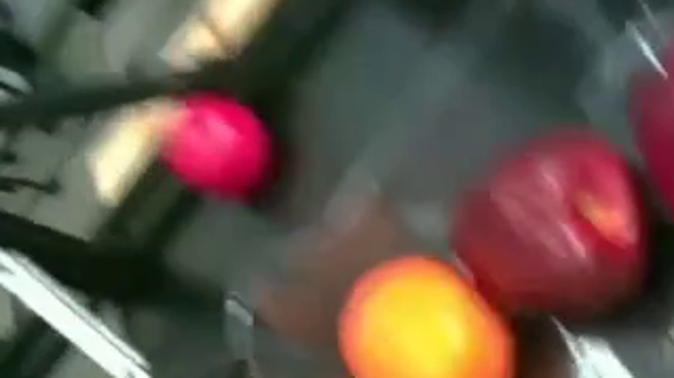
the red apple at pixel (552, 222) distance from lens (cm) ... 26.7
estimated 3D distance, the orange at pixel (425, 336) to the red apple at pixel (552, 222) (cm) ... 7.3
required jaw opening for the red apple at pixel (552, 222) (cm) ... 7.6
